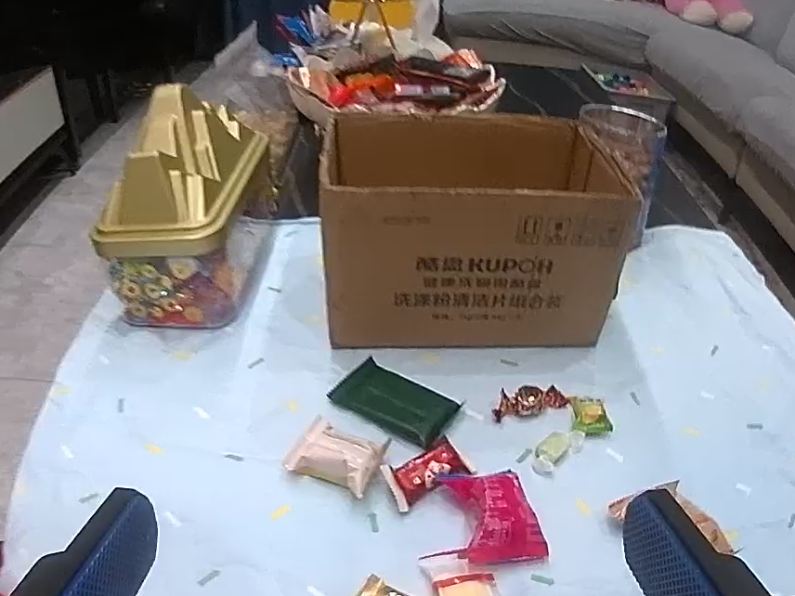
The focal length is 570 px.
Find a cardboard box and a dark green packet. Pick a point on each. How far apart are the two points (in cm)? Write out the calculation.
Cardboard box: at (466, 230), depth ≈ 39.7 cm
Dark green packet: at (409, 410), depth ≈ 41.7 cm
Gap across the image ≈ 13.5 cm
Depth gap = 41.7 − 39.7 = 2.0 cm
Straight-line distance = √(gap across the image² + depth gap²) = √(13.5² + 2.0²) = 13.6 cm
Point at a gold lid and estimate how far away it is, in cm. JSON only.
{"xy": [192, 162], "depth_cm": 45.1}
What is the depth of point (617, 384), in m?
0.45
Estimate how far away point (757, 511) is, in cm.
35.0
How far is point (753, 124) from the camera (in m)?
1.16
